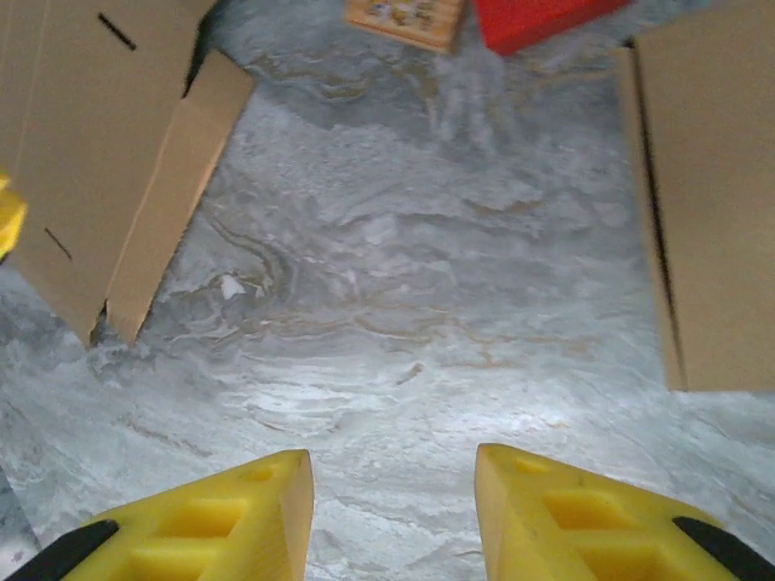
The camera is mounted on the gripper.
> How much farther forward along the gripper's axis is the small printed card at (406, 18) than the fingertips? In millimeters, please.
193 mm.
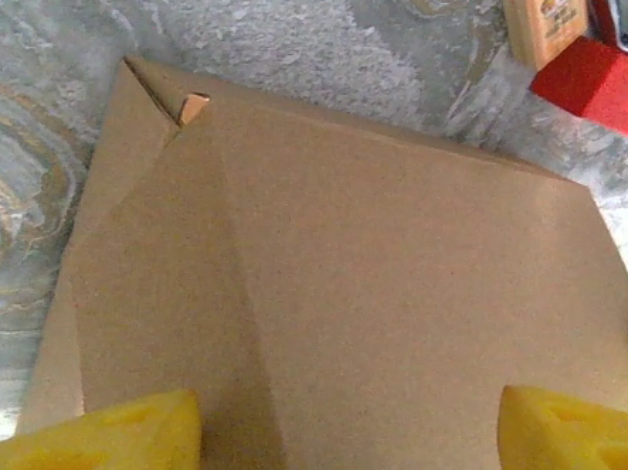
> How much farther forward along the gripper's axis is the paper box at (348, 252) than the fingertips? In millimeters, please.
35 mm.
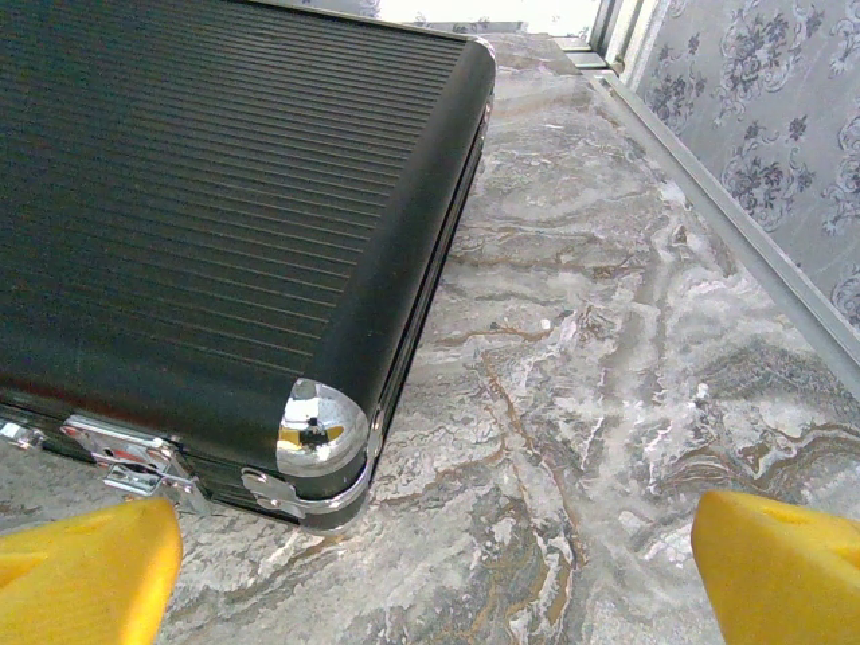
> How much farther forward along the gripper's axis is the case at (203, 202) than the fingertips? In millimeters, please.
77 mm.
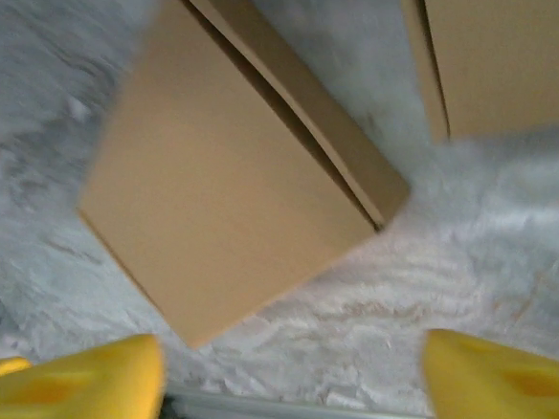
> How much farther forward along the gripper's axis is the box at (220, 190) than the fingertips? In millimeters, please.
107 mm.
